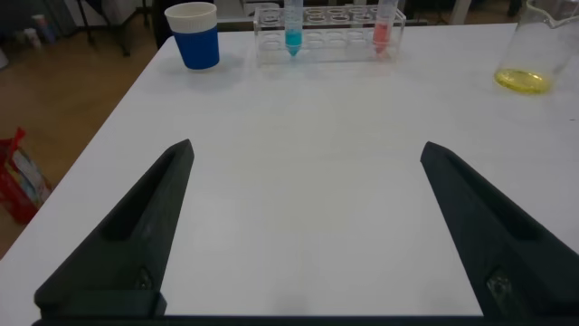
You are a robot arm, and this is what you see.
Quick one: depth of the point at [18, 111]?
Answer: about 175.4 centimeters
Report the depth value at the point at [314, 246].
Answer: about 25.1 centimeters
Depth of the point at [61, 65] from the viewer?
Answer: about 220.8 centimeters
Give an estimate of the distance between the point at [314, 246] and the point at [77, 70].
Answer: about 257.2 centimeters
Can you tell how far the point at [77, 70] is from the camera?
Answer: about 214.7 centimeters
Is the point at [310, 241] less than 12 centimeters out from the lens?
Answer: nope
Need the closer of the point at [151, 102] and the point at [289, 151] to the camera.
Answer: the point at [289, 151]
